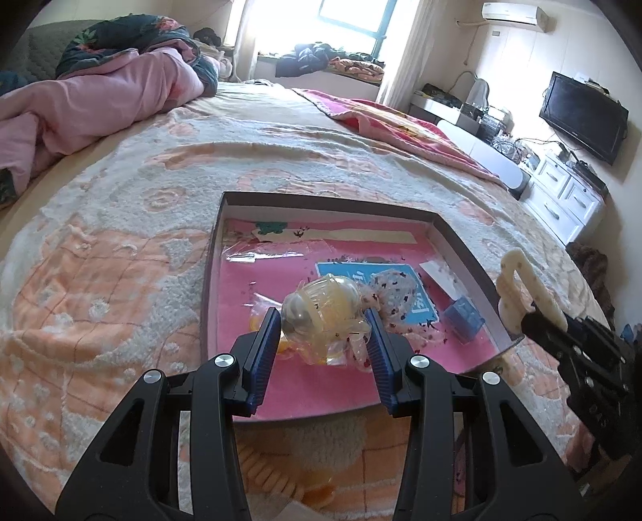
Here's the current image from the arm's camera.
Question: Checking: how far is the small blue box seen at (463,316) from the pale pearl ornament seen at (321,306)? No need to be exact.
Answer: 19 cm

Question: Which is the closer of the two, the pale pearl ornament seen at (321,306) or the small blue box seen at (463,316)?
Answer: The pale pearl ornament

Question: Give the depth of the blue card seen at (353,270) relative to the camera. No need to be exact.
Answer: 26 cm

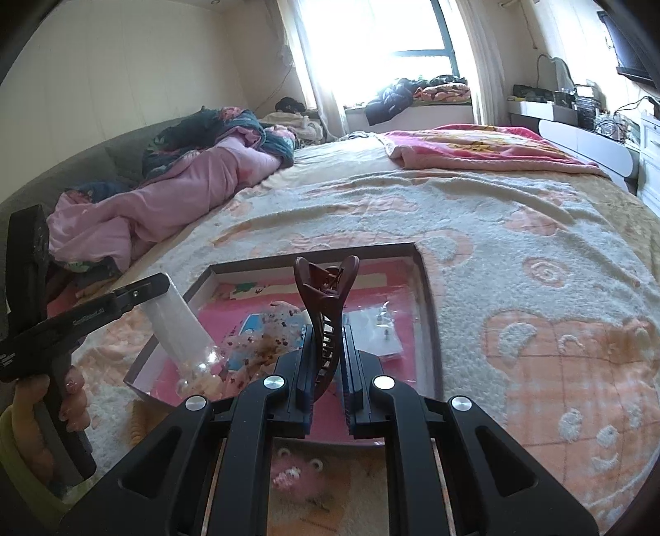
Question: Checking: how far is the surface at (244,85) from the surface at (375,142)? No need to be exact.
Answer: 223 cm

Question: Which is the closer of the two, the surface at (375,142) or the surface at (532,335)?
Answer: The surface at (532,335)

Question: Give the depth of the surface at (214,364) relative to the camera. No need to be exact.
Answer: 21 cm

